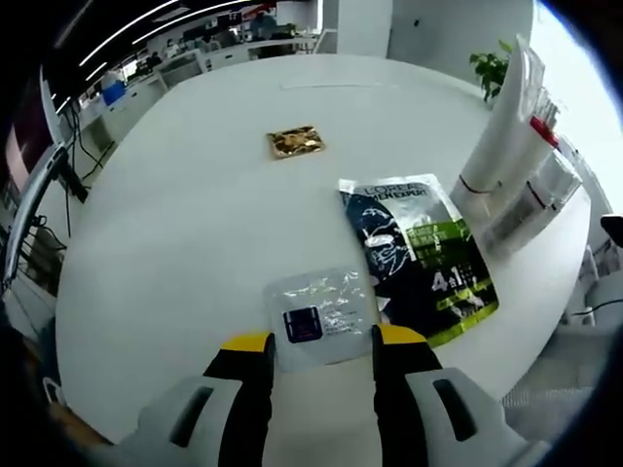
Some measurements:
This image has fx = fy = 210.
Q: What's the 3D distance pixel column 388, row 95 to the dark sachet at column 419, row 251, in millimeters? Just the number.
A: 380
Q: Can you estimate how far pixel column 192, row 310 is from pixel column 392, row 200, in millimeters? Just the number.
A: 192
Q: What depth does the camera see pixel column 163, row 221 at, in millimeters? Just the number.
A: 172
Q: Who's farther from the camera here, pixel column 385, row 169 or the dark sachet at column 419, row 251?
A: pixel column 385, row 169
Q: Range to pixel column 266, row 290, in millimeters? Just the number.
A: 138
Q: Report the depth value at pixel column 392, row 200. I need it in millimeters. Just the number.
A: 177
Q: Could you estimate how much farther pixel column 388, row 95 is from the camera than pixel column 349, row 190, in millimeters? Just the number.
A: 167
